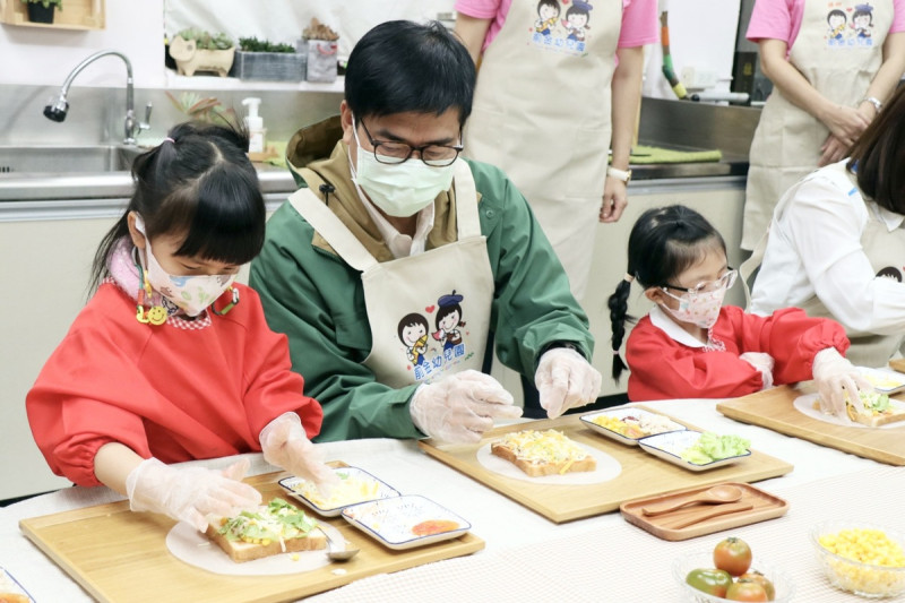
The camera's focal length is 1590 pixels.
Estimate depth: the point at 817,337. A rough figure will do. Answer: About 8 feet.
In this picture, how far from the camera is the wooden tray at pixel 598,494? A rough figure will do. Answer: About 6 feet.
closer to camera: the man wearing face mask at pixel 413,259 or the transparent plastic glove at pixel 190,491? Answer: The transparent plastic glove.
